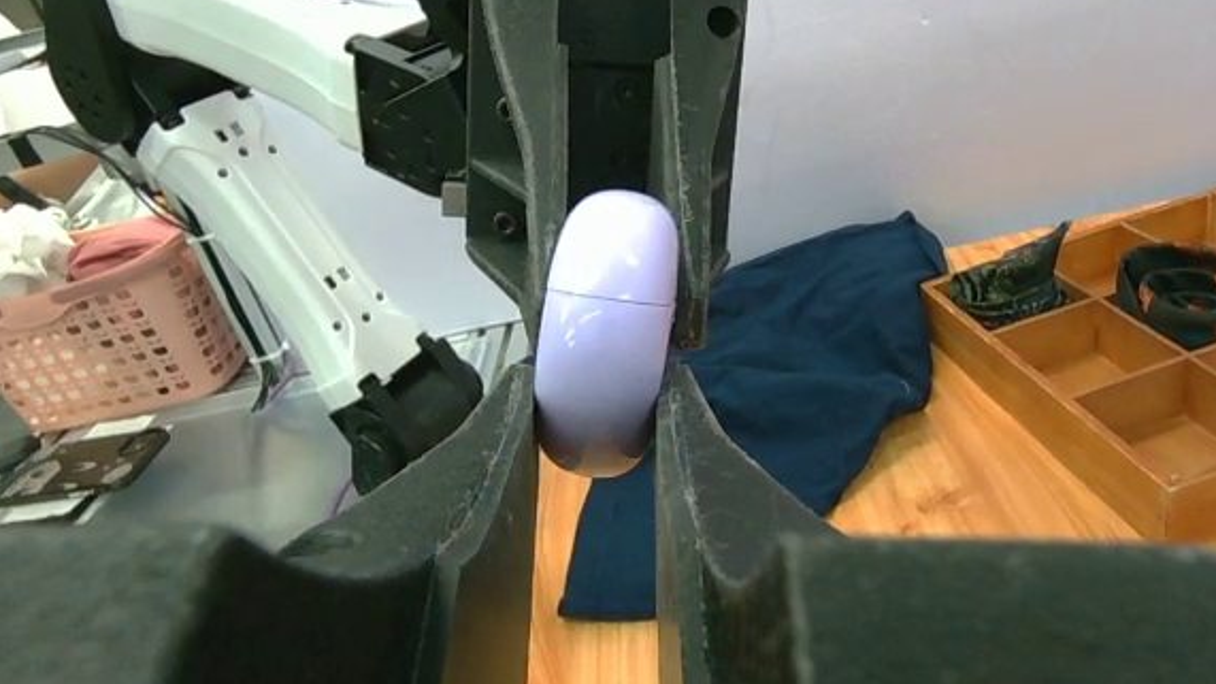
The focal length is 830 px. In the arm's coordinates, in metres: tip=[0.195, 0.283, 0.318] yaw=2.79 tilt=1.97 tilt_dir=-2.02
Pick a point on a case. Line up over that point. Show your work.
Case: at (605, 314)
Where the gripper would land: (601, 384)
Error right in the picture ≈ 0.007 m
Error up in the picture ≈ -0.016 m, ignoring height (the point only appears above the landing spot because of the viewpoint)
Picture right, in the arm's axes = (cos(yaw), sin(yaw)) = (cos(2.79), sin(2.79)) = (-0.939, 0.344)
Picture up, in the arm's axes = (-sin(yaw), cos(yaw)) = (-0.344, -0.939)
Move = error right · picture right + error up · picture up = 0.007 · (-0.939, 0.344) + (-0.016) · (-0.344, -0.939) = (-0.001, 0.017) m
New position = tip + move = (0.195, 0.283) + (-0.001, 0.017) = (0.194, 0.300) m
Distance to move = √((-0.001)² + 0.017²) = 0.017 m
Lined up already (within 0.02 m)? 0.017 < 0.02, so yes
